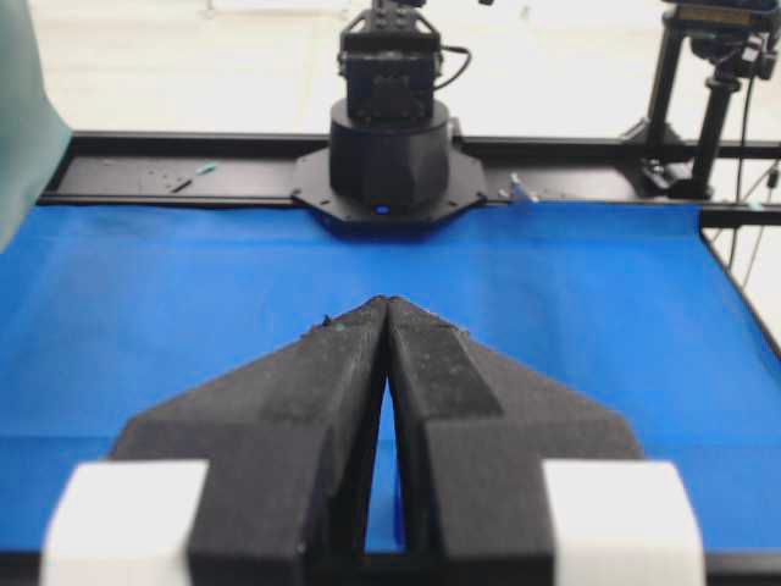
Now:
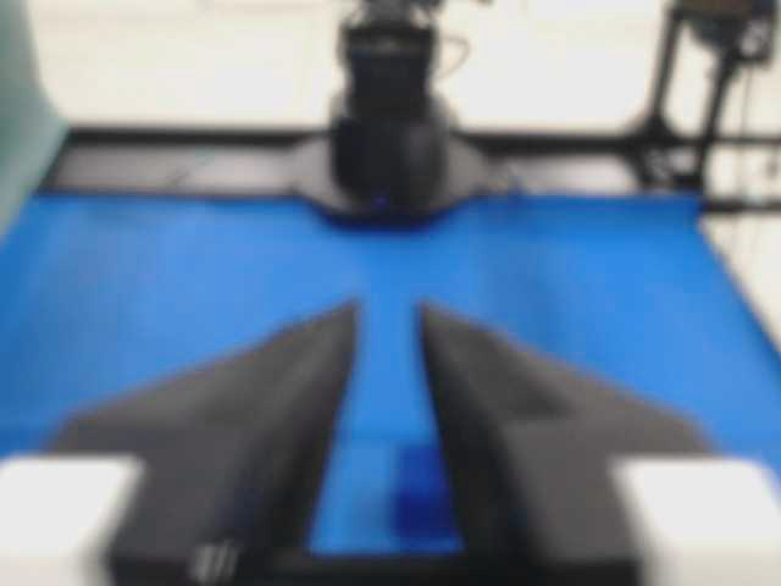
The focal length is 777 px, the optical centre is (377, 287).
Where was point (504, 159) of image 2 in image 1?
[506, 167]
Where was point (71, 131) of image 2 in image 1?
[74, 138]
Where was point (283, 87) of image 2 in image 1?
[286, 95]
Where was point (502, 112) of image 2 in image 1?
[504, 121]
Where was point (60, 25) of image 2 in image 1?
[64, 33]
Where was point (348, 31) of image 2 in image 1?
[349, 41]
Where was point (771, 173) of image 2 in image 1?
[772, 183]
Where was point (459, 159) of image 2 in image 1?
[460, 168]
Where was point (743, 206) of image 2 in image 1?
[744, 216]
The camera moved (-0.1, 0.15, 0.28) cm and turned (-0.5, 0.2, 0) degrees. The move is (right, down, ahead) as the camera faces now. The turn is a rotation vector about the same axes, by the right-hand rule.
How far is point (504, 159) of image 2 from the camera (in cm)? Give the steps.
Match in image 1: (506, 167)
Lens distortion: small
Corrected for the turn = (506, 167) rotated by (0.5, -0.2, 0) degrees = (503, 160)
Parallax in x = 503 - 504 = -1 px, too small to triangulate
Depth ≈ 90.8 cm
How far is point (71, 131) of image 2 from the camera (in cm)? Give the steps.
Match in image 1: (74, 138)
Lens distortion: small
Corrected for the turn = (74, 138) rotated by (0.5, -0.2, 0) degrees = (70, 131)
Parallax in x = 70 - 71 = -1 px, too small to triangulate
Depth ≈ 94.8 cm
